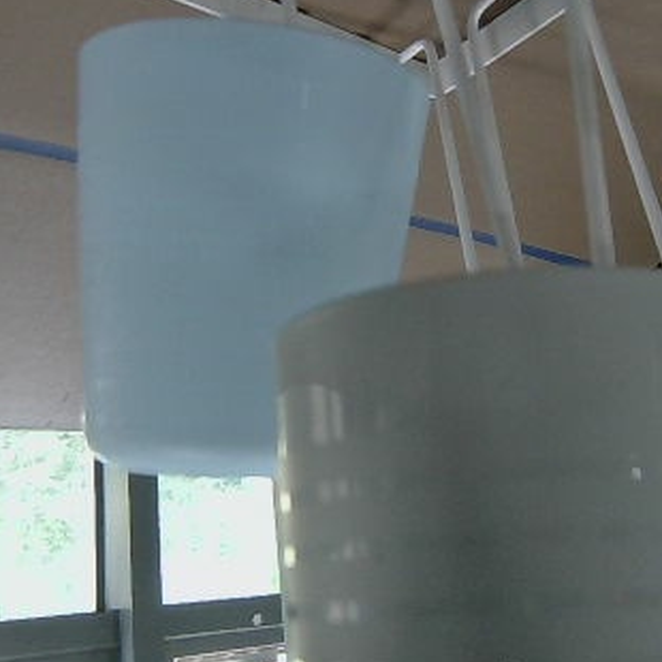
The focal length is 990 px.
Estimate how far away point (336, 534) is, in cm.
10.9
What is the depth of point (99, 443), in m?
0.188
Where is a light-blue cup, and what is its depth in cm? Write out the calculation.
Location: (248, 240)
Endpoints: (253, 22), (253, 475)
Apparent size = 475 − 22 = 453 px
True size ≈ 8.4 cm
Depth = focal length × true size ÷ apparent size = 990 × 8.4 ÷ 453 = 18.4 cm
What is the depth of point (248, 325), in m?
0.180
